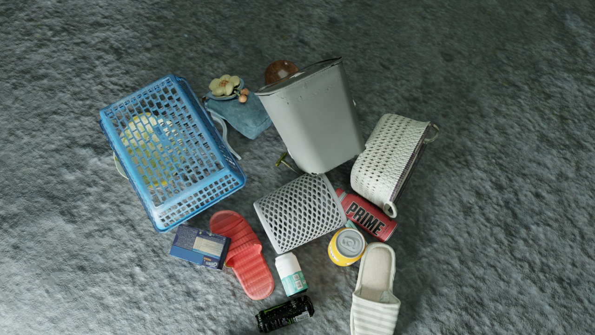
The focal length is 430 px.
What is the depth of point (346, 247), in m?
0.983
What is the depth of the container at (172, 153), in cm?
106.3
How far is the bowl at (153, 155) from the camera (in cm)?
113.6
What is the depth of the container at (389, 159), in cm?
107.4
